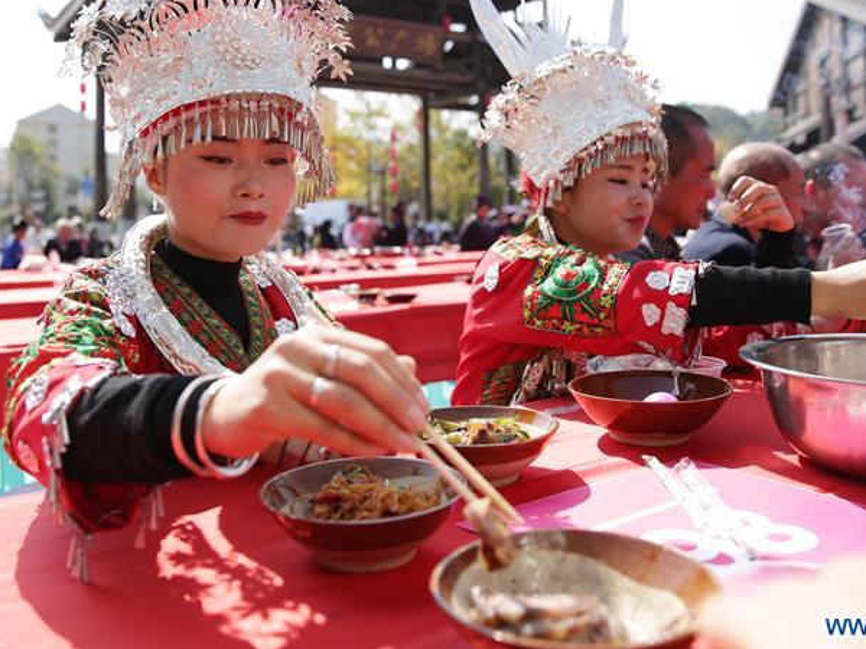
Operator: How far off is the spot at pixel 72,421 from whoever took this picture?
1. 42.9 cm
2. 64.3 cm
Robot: 2.
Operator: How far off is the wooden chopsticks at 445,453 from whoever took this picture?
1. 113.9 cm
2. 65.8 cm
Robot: 2.
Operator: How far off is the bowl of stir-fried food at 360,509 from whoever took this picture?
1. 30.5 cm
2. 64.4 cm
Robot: 2.
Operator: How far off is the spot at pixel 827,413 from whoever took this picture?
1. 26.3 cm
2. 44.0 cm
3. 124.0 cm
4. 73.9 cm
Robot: 4.
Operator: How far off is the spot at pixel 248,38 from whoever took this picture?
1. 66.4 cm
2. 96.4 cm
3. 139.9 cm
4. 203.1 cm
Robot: 2.
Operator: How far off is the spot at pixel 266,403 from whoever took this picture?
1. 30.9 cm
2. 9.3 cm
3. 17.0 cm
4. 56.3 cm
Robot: 4.
